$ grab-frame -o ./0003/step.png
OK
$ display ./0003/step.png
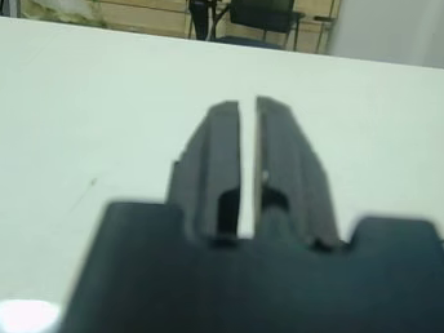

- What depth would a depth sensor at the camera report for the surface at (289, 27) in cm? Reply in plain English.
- Depth: 228.0 centimeters.
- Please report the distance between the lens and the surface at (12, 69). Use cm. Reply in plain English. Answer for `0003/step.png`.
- It's 40.5 centimeters away.
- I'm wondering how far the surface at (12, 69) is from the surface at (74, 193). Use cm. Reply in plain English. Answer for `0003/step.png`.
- Straight line: 25.5 centimeters.
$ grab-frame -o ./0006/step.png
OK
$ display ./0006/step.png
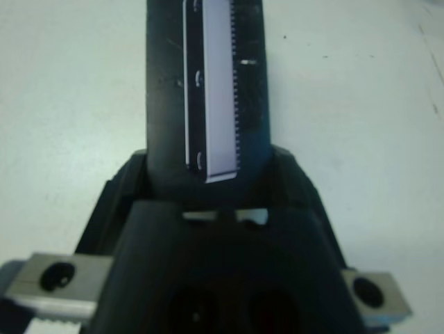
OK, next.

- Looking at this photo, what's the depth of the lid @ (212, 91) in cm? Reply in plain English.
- The depth is 9.0 centimeters.
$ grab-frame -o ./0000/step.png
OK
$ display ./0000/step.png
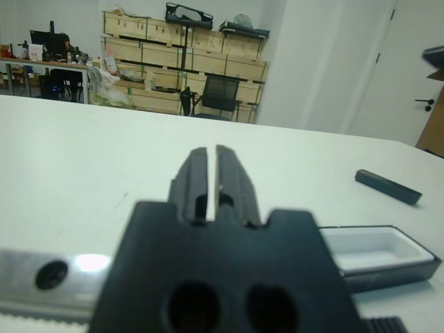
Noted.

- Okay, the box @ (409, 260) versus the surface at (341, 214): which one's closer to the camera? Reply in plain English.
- The box @ (409, 260), I think.
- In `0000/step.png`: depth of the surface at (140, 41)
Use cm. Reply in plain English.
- Somewhere near 242.5 centimeters.
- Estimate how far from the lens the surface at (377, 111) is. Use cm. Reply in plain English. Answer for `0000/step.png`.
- The surface at (377, 111) sits about 231.0 centimeters away.
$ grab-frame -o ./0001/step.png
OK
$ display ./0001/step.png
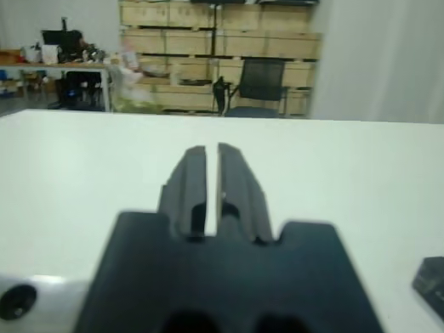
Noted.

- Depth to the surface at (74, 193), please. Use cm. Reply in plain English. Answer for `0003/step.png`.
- Roughly 22.3 centimeters from the viewpoint.
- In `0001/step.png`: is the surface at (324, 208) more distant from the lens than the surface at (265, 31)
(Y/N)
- N
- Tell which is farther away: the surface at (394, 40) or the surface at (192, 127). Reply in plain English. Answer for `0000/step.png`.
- The surface at (394, 40) is farther.
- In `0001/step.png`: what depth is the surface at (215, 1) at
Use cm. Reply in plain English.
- It's roughly 240.0 centimeters from the lens.
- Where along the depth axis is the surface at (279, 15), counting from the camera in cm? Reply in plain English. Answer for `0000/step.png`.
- About 225.2 centimeters from the camera.
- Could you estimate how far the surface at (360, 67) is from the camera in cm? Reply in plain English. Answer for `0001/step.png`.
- That's 239.1 centimeters.
